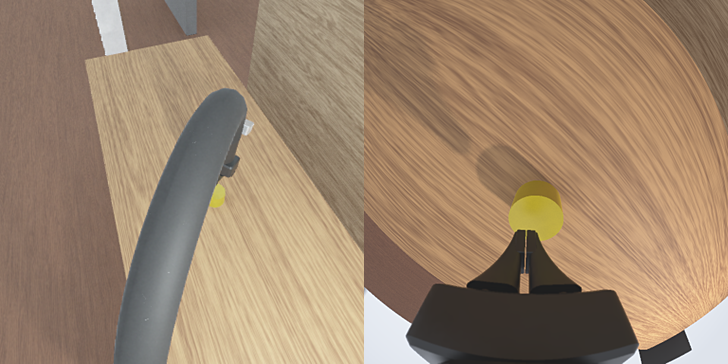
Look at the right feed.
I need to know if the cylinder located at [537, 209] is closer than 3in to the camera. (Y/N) N
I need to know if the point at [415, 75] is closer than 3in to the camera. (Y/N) N
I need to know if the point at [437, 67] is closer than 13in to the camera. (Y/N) Y
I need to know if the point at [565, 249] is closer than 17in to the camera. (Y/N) Y
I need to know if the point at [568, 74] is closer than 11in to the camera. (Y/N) Y
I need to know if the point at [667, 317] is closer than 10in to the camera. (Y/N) N
